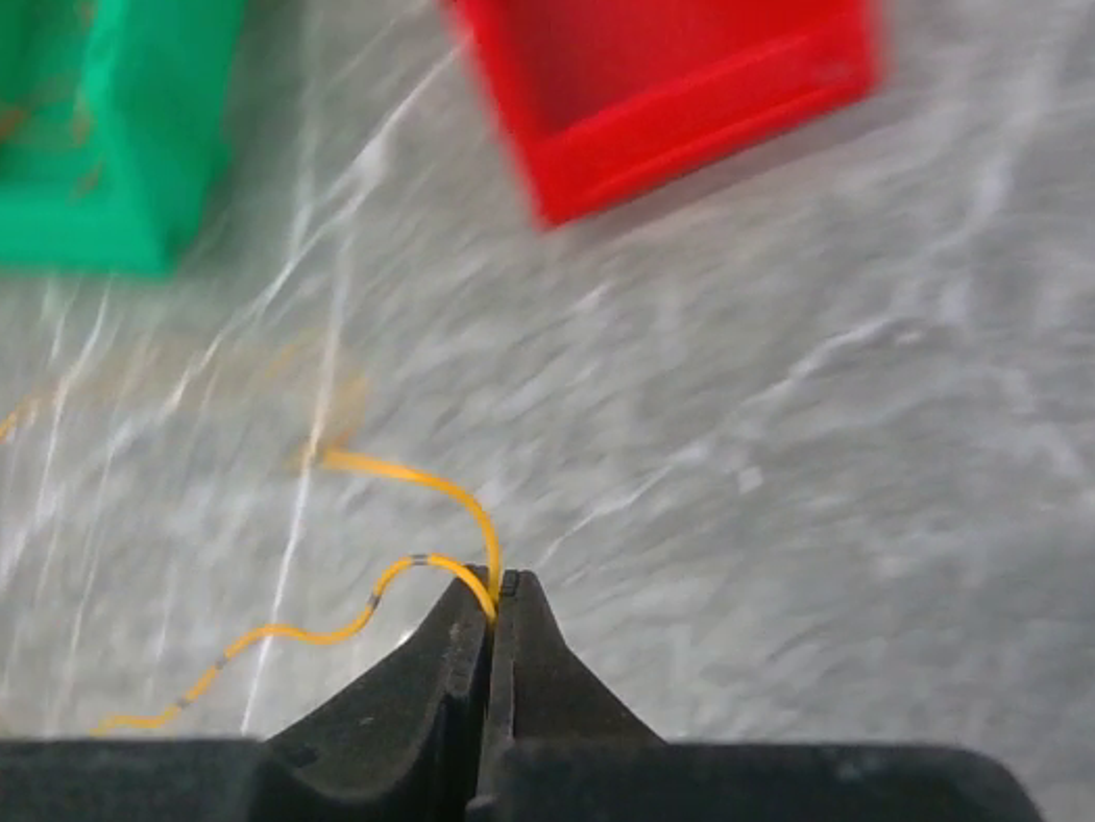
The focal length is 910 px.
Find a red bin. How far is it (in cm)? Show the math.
Location: (597, 82)
Edges: (493, 101), (854, 101)
Apparent size = 854 − 493 = 361 px
Actual size ≈ 12.0 cm
Depth = focal length × actual size ÷ apparent size = 910 × 12.0 ÷ 361 = 30.2 cm
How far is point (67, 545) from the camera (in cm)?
33.9
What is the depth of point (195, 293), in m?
0.349
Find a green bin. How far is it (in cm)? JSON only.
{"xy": [3, 101], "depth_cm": 36.9}
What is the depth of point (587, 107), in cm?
33.3
